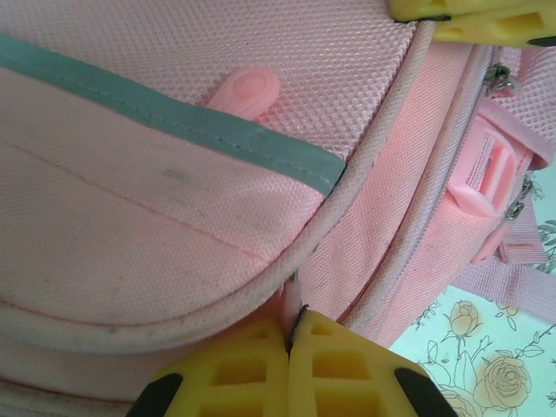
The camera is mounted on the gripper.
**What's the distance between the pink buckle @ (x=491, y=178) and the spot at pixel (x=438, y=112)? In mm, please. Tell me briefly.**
The estimated distance from the spot at pixel (x=438, y=112) to the pink buckle @ (x=491, y=178) is 45 mm.

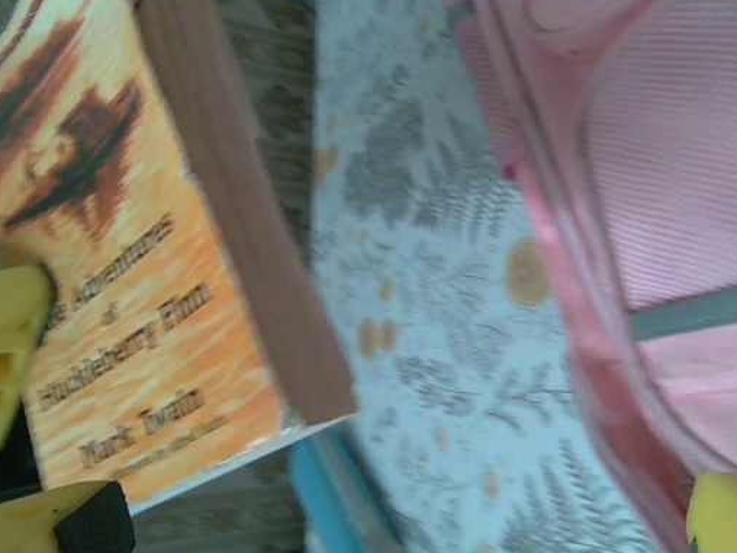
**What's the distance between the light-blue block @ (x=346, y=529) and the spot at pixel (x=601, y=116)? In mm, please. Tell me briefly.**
The estimated distance from the spot at pixel (x=601, y=116) to the light-blue block @ (x=346, y=529) is 370 mm.

